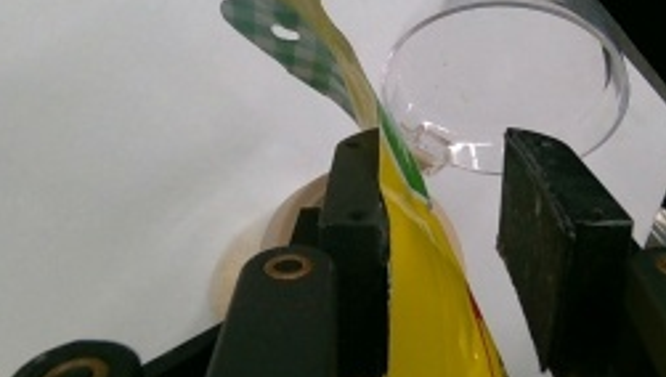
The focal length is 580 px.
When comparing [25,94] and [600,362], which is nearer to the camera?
[600,362]

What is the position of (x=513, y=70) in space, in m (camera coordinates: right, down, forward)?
(0.061, -0.040, 0.188)

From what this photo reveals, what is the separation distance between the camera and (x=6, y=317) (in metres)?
0.243

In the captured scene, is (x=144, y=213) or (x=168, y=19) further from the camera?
(x=168, y=19)

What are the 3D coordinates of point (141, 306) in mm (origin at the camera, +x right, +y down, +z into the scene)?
(-83, 52, 263)

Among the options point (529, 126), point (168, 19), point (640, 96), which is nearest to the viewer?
point (529, 126)

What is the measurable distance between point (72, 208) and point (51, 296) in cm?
3.8

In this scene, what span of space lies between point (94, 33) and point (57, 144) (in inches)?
2.31

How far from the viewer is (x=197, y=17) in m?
0.309

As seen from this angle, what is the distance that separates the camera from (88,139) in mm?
273

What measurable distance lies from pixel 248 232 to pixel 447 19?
160mm

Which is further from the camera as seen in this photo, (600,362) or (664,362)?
(600,362)

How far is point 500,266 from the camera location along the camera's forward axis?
0.346 metres

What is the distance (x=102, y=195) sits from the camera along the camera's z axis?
10.57 inches

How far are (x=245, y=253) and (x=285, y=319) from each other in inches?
8.90

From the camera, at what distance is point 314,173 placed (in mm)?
313

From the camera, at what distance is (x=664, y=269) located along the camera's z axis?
70 millimetres

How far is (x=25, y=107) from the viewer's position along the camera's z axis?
0.870ft

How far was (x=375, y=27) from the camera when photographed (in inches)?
13.94

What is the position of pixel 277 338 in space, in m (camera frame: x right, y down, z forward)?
(-0.006, 0.016, 0.063)

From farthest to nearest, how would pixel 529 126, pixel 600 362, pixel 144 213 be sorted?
pixel 144 213 > pixel 529 126 > pixel 600 362

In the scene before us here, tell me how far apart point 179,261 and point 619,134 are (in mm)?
332

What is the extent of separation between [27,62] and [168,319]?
0.132 meters
